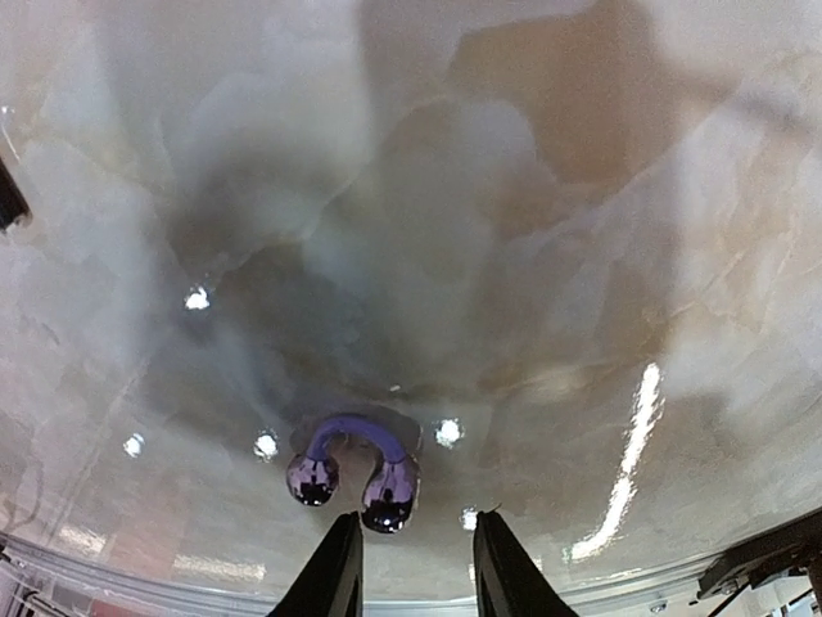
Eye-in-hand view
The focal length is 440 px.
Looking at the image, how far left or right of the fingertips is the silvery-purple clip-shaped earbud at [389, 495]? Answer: Should be 0.2 inches left.
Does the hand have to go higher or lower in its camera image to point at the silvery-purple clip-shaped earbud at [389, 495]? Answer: Move the hand up.
